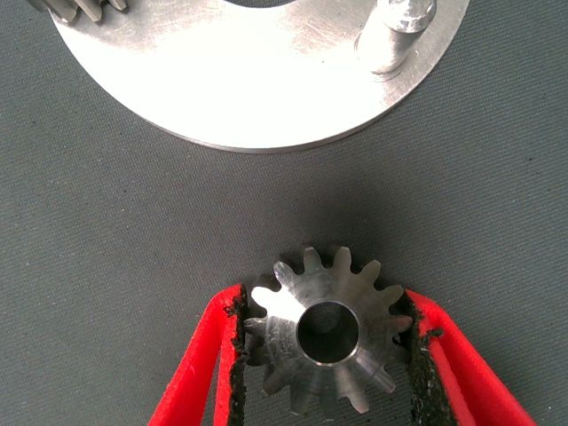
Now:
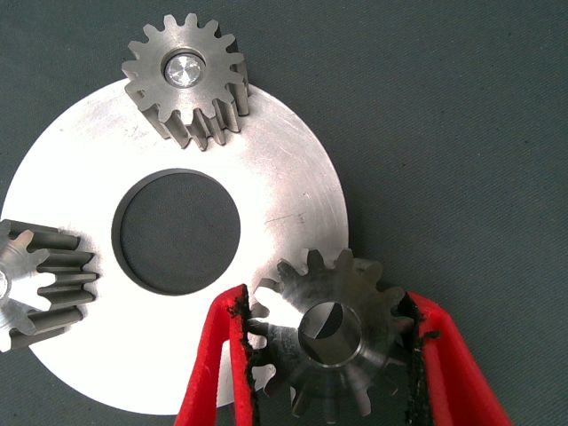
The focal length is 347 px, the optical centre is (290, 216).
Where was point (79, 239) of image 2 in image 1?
out of view
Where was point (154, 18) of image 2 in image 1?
out of view
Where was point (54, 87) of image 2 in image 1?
out of view
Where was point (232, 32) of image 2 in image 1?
out of view
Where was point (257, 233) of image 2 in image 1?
out of view
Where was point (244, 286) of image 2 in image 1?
on the gripper
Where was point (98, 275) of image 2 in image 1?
out of view
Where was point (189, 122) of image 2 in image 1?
out of view
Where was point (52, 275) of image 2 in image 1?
out of view
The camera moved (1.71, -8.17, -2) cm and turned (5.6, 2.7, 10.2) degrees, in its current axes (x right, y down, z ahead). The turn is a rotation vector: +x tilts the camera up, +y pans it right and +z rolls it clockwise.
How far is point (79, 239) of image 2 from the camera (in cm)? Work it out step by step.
In image 1: out of view, so can't triangulate
Depth by eye ≈ 13.1 cm
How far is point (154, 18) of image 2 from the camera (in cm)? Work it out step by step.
In image 1: out of view, so can't triangulate
Depth by eye ≈ 15.5 cm
